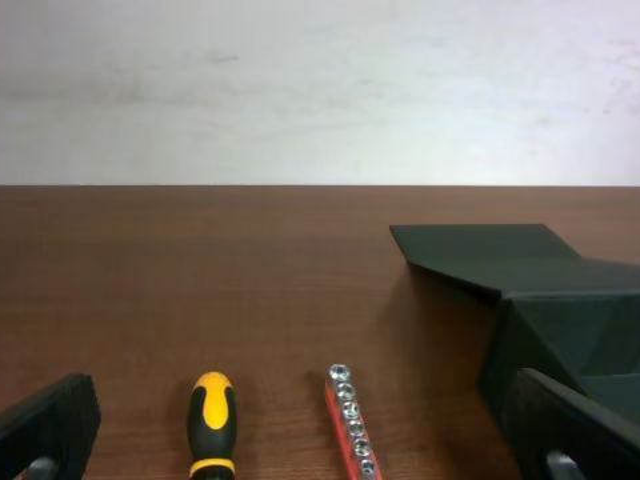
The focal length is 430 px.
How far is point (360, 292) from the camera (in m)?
0.424
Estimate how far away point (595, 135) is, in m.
0.641
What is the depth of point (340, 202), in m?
0.602
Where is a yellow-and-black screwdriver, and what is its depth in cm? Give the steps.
Position in the image: (211, 428)
Edges: (187, 426), (235, 426)
Span in pixels = 235 - 187 = 48 px
Real span: about 2.8 cm
Distance from the camera = focal length * real span / span in pixels = 430 * 2.8 / 48 = 25.1 cm
